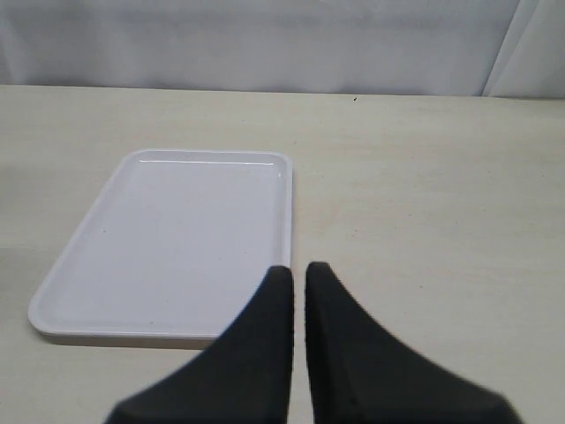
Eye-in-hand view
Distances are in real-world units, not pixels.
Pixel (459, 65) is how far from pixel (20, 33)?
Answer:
Roughly 26.5 inches
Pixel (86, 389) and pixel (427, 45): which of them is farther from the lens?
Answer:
Pixel (427, 45)
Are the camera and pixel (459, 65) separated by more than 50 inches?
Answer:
No
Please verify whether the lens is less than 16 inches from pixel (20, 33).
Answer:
No
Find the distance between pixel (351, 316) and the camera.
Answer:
Roughly 3.4 inches
